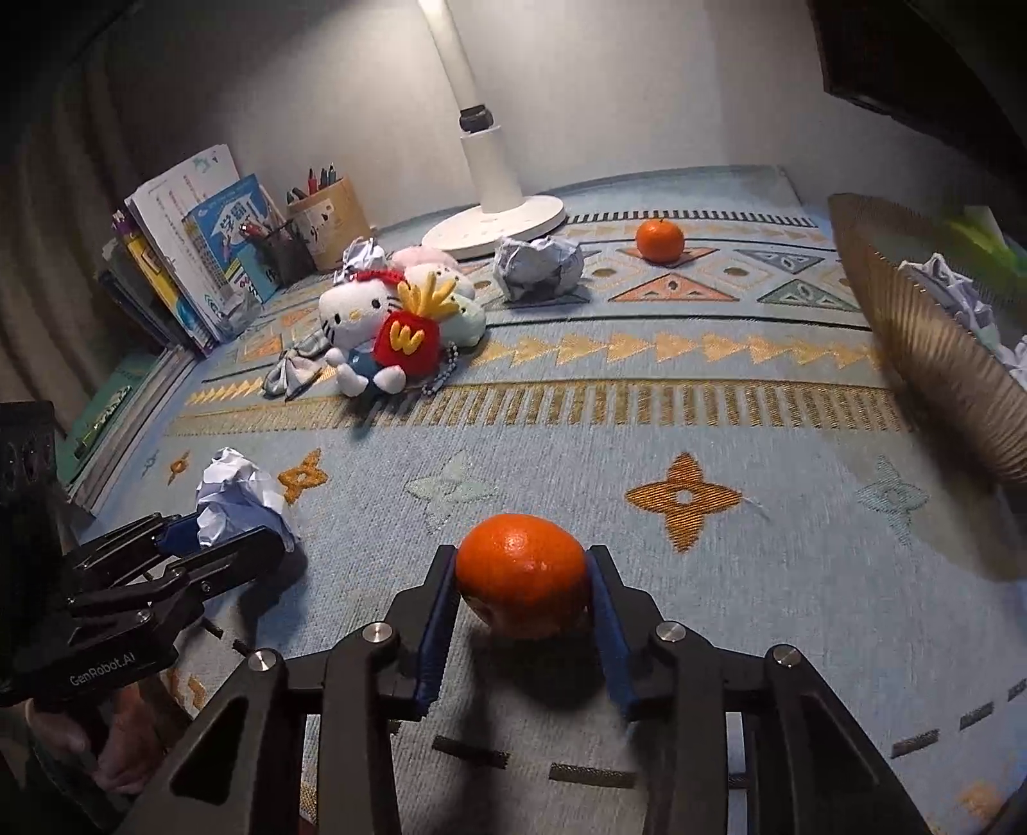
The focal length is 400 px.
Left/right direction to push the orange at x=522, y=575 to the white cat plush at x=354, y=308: left.
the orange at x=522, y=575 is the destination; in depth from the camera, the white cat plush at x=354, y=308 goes closer
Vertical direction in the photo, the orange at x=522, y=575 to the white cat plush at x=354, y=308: up.
